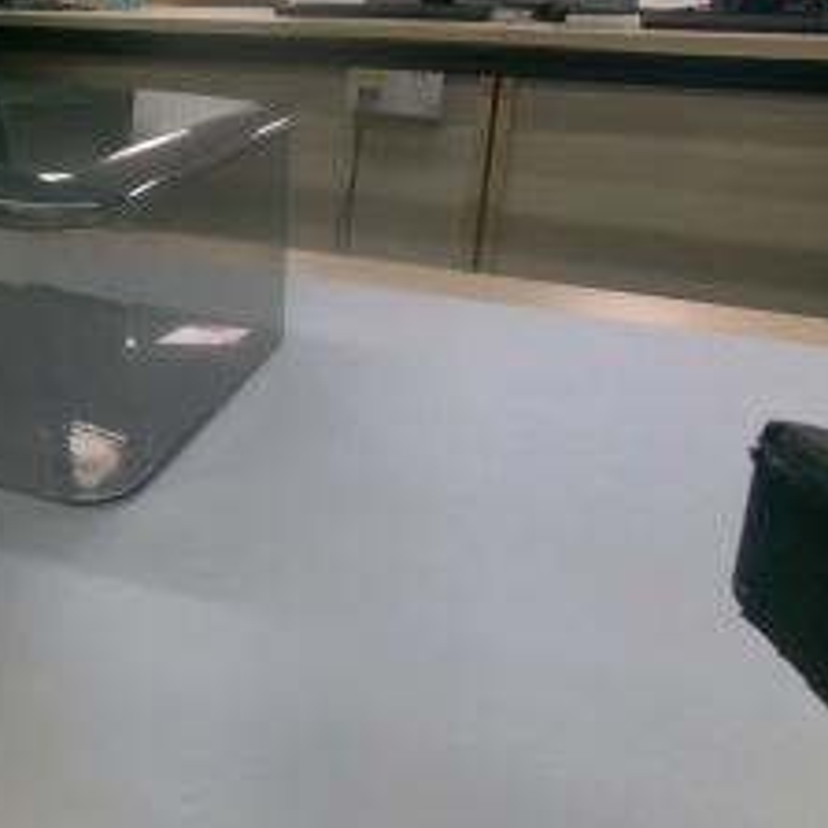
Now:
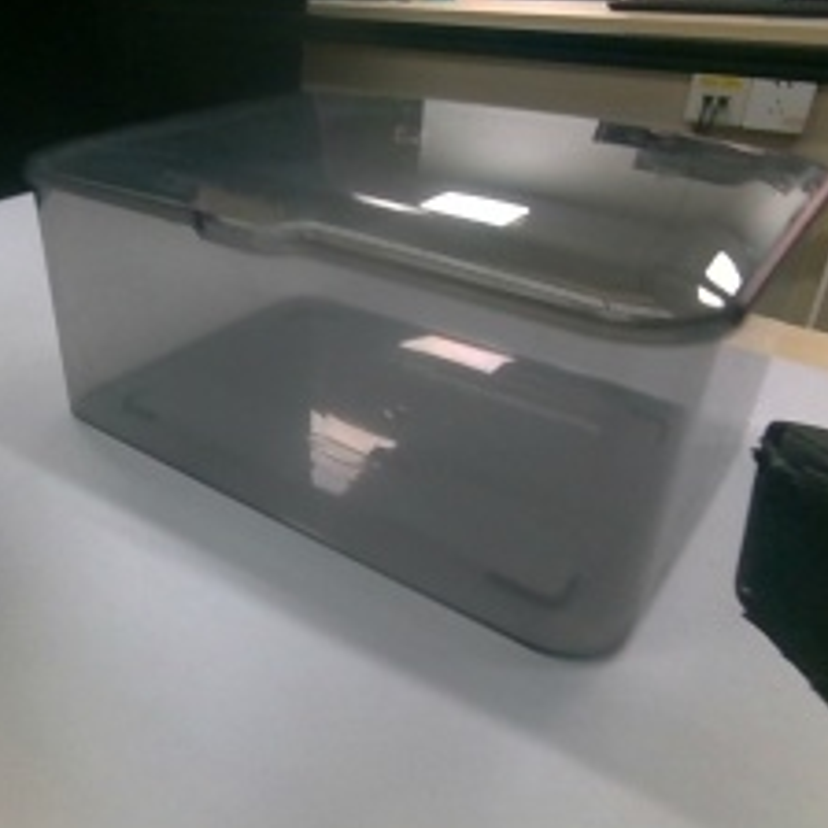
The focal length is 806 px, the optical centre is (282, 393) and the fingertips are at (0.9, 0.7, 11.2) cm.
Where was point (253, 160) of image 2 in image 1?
out of view
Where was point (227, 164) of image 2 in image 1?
out of view
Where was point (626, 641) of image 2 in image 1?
[146, 485]
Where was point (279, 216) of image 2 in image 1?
out of view
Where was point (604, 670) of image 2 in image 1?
[125, 509]
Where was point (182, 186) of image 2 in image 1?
out of view
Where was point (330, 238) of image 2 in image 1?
out of view
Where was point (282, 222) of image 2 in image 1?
out of view
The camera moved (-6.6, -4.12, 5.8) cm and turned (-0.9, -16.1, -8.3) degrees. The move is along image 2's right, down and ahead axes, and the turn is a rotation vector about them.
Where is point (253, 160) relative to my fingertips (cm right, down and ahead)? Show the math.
Match in image 1: out of view, so can't triangulate
Estimated depth ≈ 25.7 cm
Right of the camera = (x - centre x) * depth / focal length = (253 - 282) * 25.7 / 806 = -0.9 cm
Down from the camera = (y - centre y) * depth / focal length = (160 - 393) * 25.7 / 806 = -7.4 cm
From the fingertips = (right, down, depth) - fingertips = (-0.9, -7.4, 25.7) - (0.9, 0.7, 11.2) = (-1.8, -8.1, 14.5) cm
Between the fingers? no
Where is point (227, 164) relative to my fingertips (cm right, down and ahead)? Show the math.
Match in image 1: out of view, so can't triangulate
Estimated depth ≈ 25.4 cm
Right of the camera = (x - centre x) * depth / focal length = (227 - 282) * 25.4 / 806 = -1.7 cm
Down from the camera = (y - centre y) * depth / focal length = (164 - 393) * 25.4 / 806 = -7.2 cm
From the fingertips = (right, down, depth) - fingertips = (-1.7, -7.2, 25.4) - (0.9, 0.7, 11.2) = (-2.6, -7.9, 14.2) cm
Between the fingers? no
